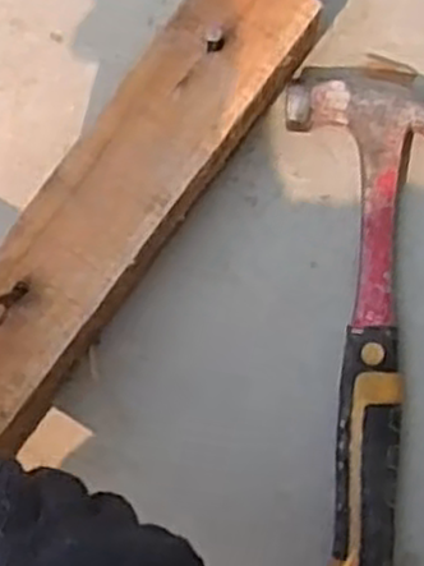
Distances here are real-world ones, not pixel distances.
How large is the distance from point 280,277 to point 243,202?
4.4 centimetres

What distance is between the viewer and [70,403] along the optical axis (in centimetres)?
50.4

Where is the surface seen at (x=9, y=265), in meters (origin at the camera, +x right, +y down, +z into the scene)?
(-0.092, -0.008, 0.439)

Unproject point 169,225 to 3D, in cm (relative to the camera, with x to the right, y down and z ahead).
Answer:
(-2.0, -2.7, 44.9)

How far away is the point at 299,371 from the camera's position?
490 millimetres

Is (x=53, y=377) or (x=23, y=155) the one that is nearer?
(x=53, y=377)

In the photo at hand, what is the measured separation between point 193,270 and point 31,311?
3.74 inches

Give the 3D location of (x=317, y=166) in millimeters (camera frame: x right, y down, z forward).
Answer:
(55, -61, 493)

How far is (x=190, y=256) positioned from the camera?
494 millimetres

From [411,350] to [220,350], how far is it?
101 mm

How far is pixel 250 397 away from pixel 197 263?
7.6cm

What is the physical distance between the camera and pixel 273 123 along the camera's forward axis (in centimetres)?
49.5

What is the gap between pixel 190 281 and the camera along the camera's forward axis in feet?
1.624

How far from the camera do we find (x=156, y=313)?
496mm

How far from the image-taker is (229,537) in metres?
0.496

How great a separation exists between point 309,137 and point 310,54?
4.4 cm

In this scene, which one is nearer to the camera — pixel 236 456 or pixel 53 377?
pixel 53 377

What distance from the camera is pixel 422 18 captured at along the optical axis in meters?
0.486

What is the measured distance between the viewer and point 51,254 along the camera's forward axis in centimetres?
43.7
